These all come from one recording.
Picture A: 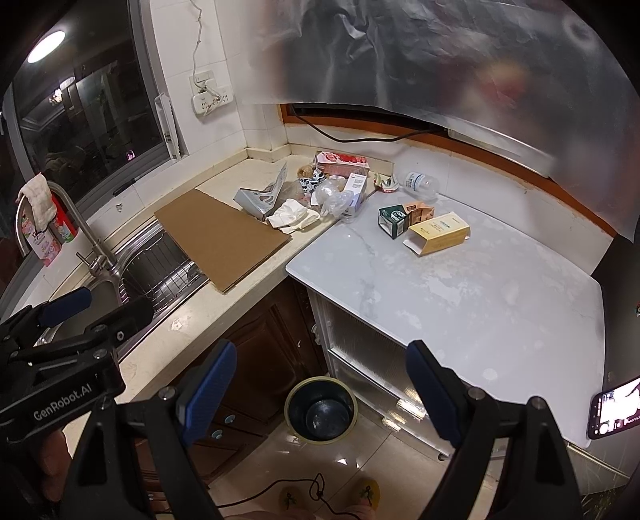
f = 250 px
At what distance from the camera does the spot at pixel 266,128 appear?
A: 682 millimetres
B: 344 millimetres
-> A
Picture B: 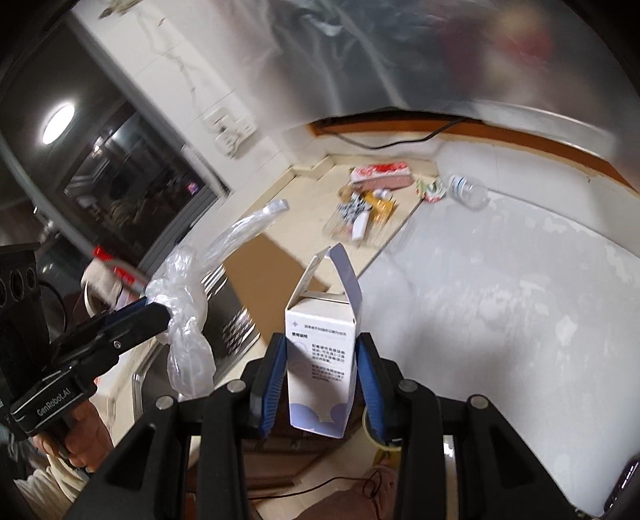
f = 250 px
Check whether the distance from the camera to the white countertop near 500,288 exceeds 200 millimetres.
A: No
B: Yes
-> B
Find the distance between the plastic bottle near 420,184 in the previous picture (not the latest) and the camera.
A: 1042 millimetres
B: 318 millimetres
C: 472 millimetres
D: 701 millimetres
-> C
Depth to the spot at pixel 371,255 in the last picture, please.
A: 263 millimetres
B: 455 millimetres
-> B
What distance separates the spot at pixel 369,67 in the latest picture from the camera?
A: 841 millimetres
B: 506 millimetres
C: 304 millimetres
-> C
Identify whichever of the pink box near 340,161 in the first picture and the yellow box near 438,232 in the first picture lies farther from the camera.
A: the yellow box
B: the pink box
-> B
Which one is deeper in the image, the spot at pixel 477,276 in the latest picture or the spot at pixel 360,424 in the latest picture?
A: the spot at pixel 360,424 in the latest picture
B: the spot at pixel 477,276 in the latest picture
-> A
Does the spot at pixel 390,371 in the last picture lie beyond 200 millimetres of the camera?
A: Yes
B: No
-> B
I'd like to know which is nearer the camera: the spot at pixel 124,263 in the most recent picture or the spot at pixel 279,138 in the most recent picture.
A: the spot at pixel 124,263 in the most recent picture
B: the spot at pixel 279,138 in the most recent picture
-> A
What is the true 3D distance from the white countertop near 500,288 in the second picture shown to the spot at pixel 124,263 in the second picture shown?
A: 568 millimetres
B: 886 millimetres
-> B
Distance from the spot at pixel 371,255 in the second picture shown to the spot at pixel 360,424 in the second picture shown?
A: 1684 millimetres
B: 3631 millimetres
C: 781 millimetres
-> C
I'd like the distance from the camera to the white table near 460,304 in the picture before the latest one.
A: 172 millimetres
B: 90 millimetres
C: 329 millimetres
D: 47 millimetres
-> C
